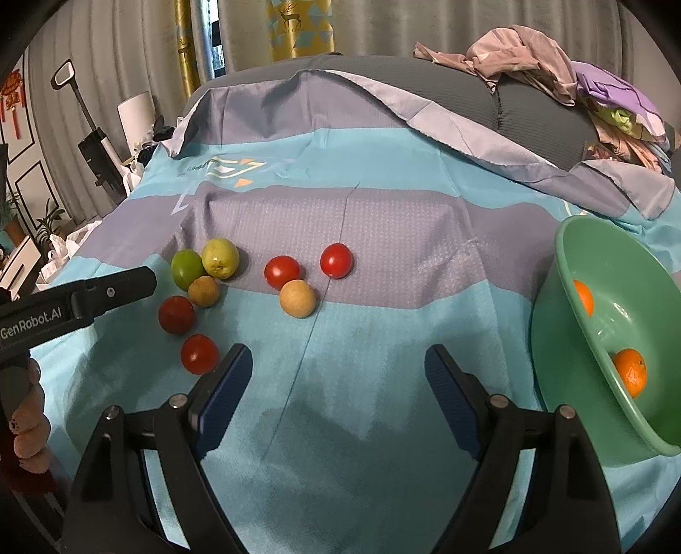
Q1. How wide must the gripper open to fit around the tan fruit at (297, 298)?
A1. 3 cm

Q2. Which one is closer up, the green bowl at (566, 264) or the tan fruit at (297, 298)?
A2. the green bowl

